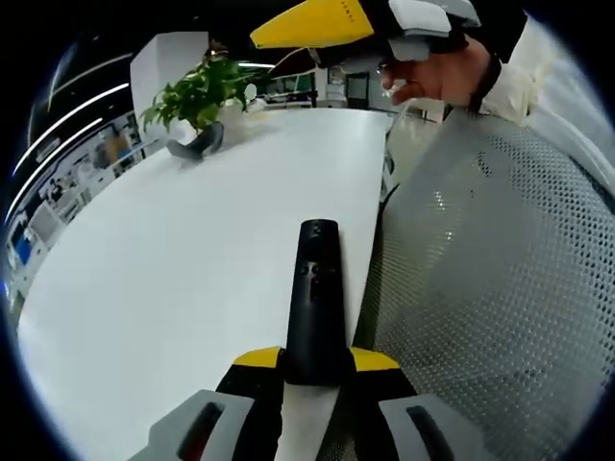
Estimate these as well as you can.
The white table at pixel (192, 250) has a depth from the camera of 8.2 inches.
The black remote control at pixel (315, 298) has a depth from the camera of 5.2 inches.
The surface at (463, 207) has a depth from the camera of 4.7 inches.
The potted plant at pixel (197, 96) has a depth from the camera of 15.3 inches.
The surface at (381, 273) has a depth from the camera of 7.1 inches.
